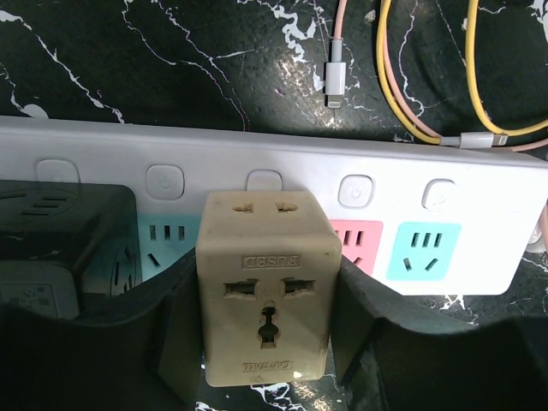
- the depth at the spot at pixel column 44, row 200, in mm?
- 116 mm.
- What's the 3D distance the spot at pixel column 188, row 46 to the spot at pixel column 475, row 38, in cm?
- 13.7 cm.
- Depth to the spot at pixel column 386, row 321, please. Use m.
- 0.074 m.
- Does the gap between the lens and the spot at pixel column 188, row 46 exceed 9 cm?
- Yes.
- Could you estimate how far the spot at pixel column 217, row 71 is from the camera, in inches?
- 6.0 in.
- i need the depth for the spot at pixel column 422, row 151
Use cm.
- 15.6 cm.
